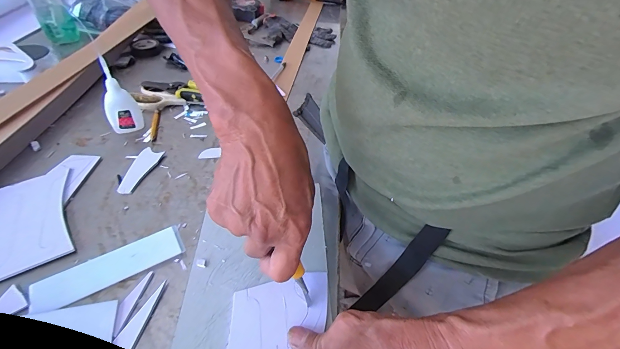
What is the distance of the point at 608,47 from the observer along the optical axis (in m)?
0.135

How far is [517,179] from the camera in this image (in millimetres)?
216

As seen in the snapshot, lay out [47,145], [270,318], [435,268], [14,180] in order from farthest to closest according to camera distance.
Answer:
1. [47,145]
2. [14,180]
3. [435,268]
4. [270,318]

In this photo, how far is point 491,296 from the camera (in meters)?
0.325

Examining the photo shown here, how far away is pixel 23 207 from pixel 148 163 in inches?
5.46

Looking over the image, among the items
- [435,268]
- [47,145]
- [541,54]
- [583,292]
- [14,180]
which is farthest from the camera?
[47,145]

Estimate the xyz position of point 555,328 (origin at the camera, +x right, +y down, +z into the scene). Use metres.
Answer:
(0.142, 0.089, 0.182)

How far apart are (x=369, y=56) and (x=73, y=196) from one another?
38.0 centimetres

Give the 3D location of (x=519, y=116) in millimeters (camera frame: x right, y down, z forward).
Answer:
(122, -34, 182)

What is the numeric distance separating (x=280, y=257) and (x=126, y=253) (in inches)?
7.18

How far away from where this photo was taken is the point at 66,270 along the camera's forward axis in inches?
12.21

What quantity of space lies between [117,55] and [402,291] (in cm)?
67.9

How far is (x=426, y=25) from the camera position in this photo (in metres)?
0.198

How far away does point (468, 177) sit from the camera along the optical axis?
8.93 inches

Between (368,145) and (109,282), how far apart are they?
0.280 m

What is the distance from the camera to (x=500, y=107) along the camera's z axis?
0.613ft

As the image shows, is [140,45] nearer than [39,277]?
No

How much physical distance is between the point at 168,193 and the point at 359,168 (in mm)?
240

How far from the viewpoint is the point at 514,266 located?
29.8 cm

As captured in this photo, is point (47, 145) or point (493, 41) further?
point (47, 145)

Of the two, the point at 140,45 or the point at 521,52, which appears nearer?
the point at 521,52

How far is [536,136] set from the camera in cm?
19.5

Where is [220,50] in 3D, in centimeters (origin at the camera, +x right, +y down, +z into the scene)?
(-6.5, -9.0, 22.7)
